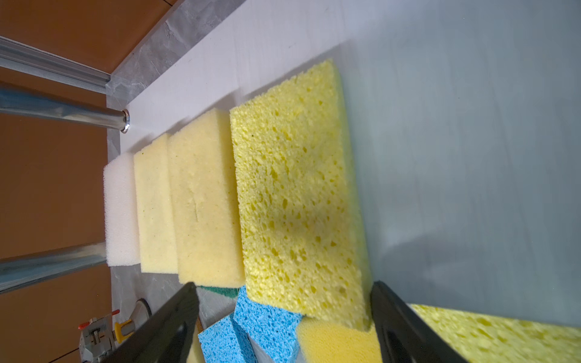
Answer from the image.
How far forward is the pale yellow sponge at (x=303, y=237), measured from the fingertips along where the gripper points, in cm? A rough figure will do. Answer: 2 cm
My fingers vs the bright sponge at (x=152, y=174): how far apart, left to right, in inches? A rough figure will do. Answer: left 5 in
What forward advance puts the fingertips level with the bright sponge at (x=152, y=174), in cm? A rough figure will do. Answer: 11 cm
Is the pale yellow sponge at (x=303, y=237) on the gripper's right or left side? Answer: right
